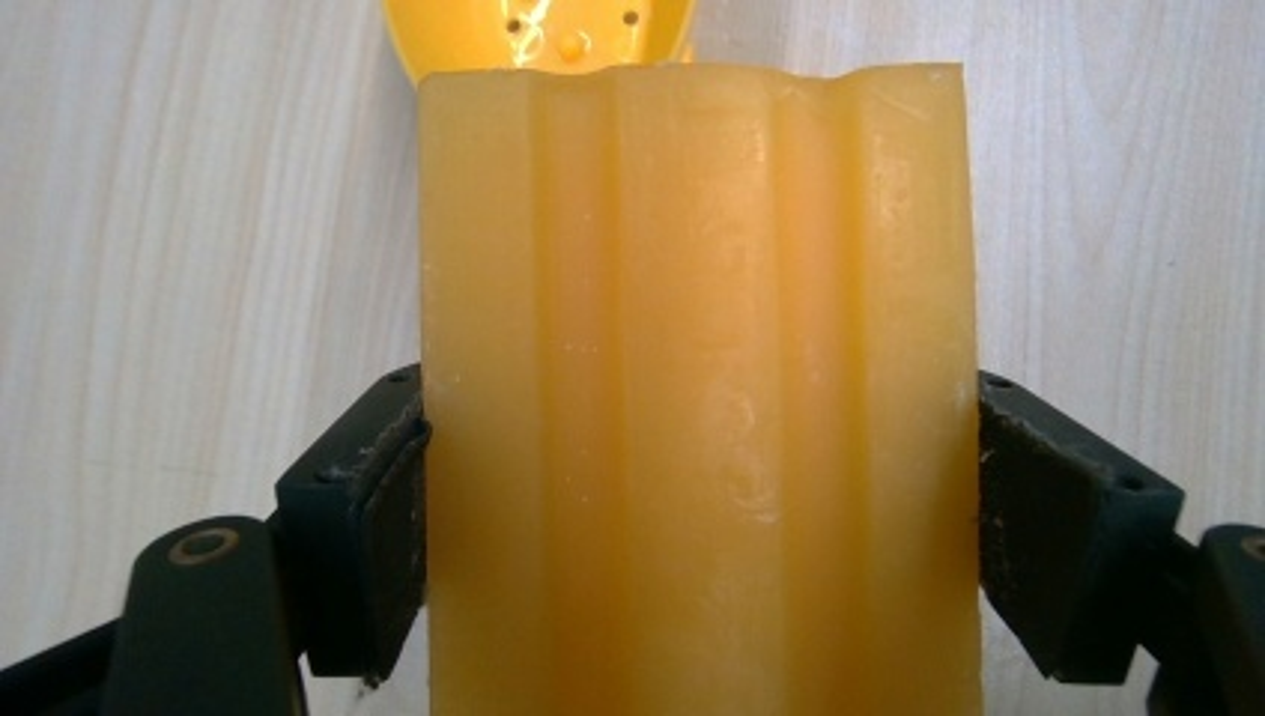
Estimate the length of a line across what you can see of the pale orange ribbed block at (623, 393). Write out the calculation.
Actual size ≈ 6.7 cm
Endpoints: (426, 396), (972, 388)
Size in pixels = √((972 - 426)² + (396 - 388)²) = 546 px
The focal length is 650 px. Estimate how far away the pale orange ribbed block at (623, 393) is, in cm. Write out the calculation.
Distance = focal length × actual size / size in pixels = 650 × 6.7 / 546 = 8.0 cm
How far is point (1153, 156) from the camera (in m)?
0.18
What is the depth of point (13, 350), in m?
0.21
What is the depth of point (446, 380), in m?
0.08
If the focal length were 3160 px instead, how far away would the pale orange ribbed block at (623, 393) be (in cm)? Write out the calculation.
Distance = focal length × actual size / size in pixels = 3160 × 6.7 / 546 = 38.8 cm
